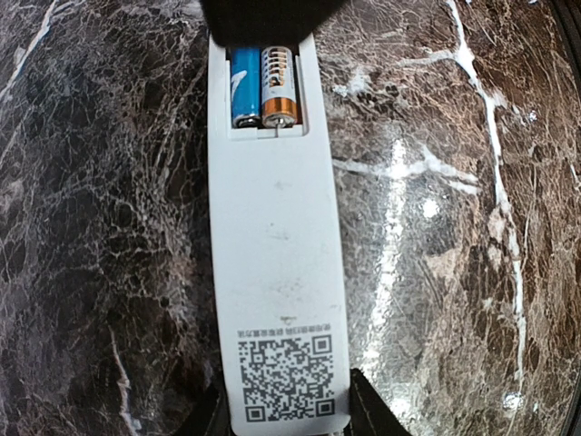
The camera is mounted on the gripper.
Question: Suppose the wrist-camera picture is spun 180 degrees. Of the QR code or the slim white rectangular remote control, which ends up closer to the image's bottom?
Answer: the slim white rectangular remote control

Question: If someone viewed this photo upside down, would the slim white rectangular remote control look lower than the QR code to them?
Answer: yes

